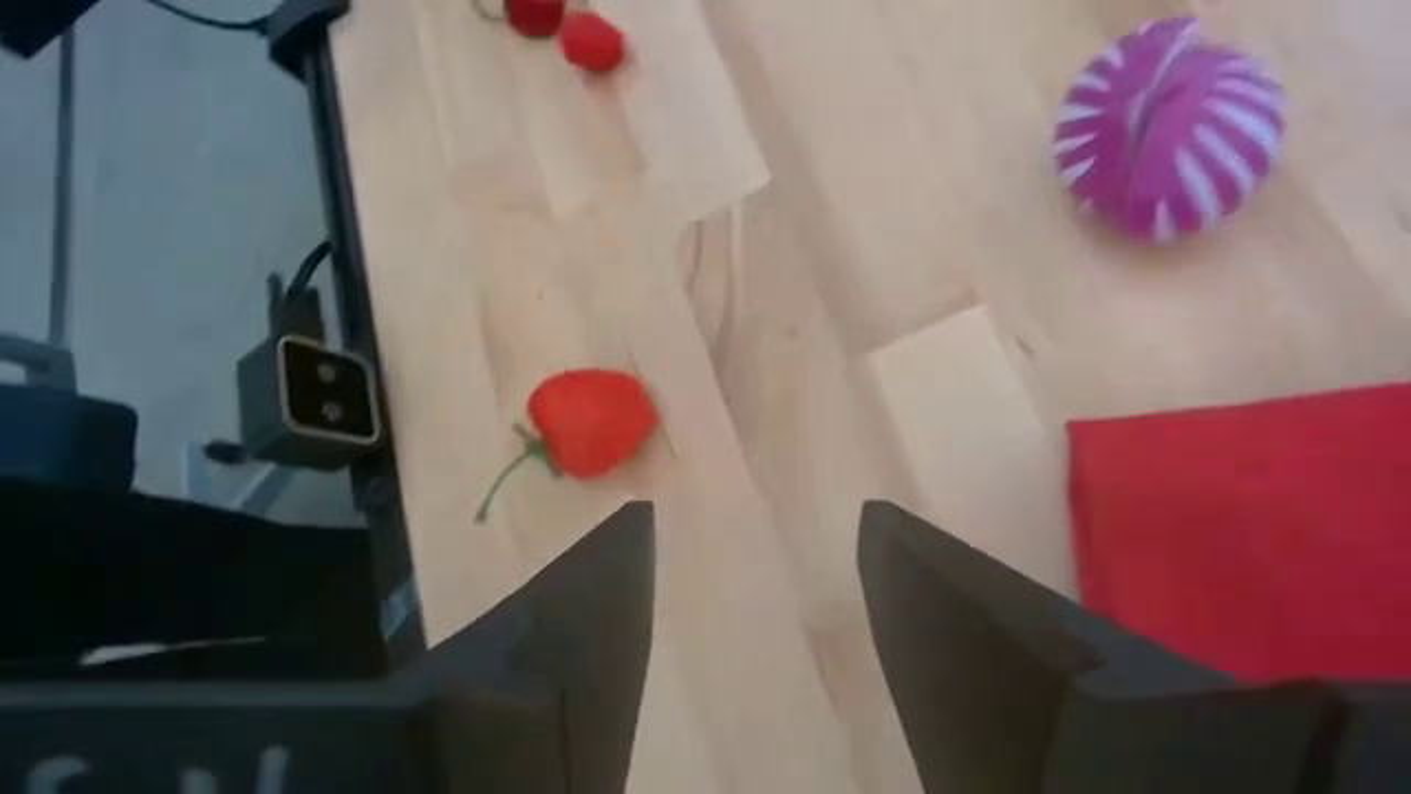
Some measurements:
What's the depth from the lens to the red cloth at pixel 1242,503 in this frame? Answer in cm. 17.4
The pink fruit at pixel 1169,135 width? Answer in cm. 5.4
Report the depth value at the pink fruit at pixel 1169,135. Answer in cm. 18.3
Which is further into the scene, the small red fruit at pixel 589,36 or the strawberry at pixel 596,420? small red fruit
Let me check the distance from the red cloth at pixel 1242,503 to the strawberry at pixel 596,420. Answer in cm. 18.6
